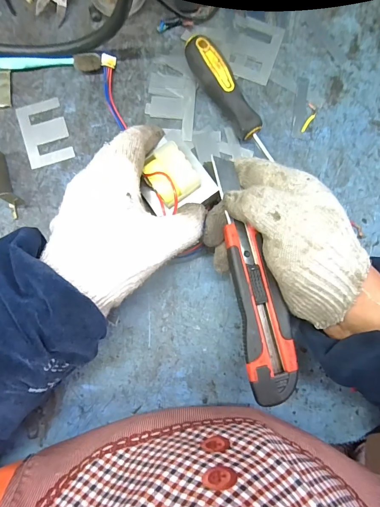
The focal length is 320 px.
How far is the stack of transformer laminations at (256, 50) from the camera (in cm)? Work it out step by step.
Edge pixels: (261, 21), (242, 78)
Actual size across the view ≈ 6.3 cm
Size in pixels = √((261 - 242)² + (78 - 21)²) = 60 px
Distance = focal length · actual size / size in pixels = 320 · 6.3 / 60 = 33.6 cm
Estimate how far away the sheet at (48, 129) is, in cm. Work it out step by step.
Edge pixels: (35, 103), (53, 164)
Actual size across the view ≈ 6.3 cm
Size in pixels = √((53 - 35)² + (164 - 103)²) = 64 px
Distance = focal length · actual size / size in pixels = 320 · 6.3 / 64 = 31.5 cm
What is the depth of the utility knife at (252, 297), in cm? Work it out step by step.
Edge pixels: (230, 161), (273, 407)
Actual size across the view ≈ 20.2 cm
Size in pixels = √((273 - 230)² + (407 - 161)²) = 250 px
Distance = focal length · actual size / size in pixels = 320 · 20.2 / 250 = 25.9 cm
